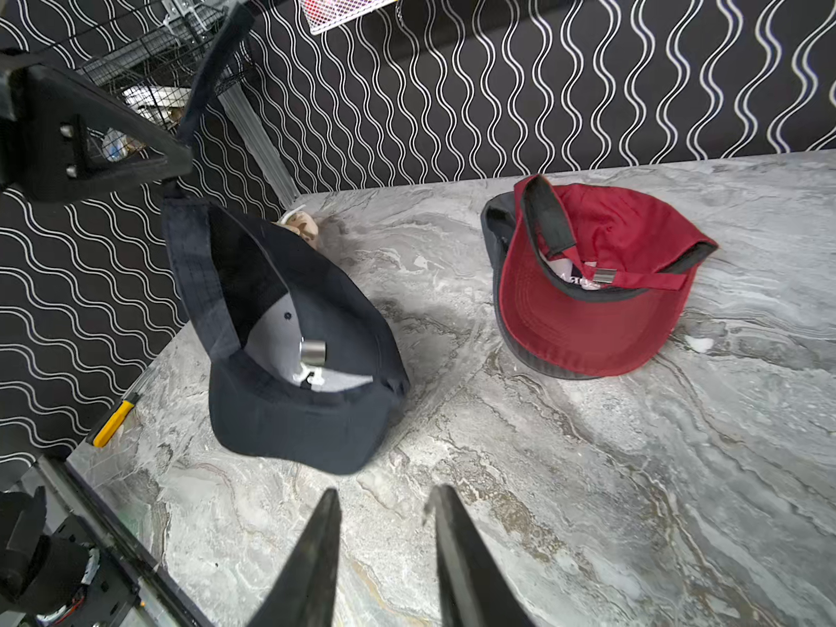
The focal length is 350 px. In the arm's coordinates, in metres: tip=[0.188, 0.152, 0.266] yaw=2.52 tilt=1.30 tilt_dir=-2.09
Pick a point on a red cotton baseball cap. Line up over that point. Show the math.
Red cotton baseball cap: at (592, 323)
Spot straight below the gripper: below the picture
Offset right in the picture ≈ 0.143 m
Offset up in the picture ≈ 0.231 m
Picture right, in the arm's axes = (cos(yaw), sin(yaw)) = (cos(2.52), sin(2.52)) = (-0.813, 0.582)
Picture up, in the arm's axes = (-sin(yaw), cos(yaw)) = (-0.582, -0.813)
Move = offset right · picture right + offset up · picture up = 0.143 · (-0.813, 0.582) + 0.231 · (-0.582, -0.813) = (-0.251, -0.105) m
Goal = tip + move = (0.188, 0.152) + (-0.251, -0.105) = (-0.063, 0.047) m
Length of the move = √((-0.251)² + (-0.105)²) = 0.272 m
Lined up already (within 0.02 m)? 0.272 ≥ 0.02, so no
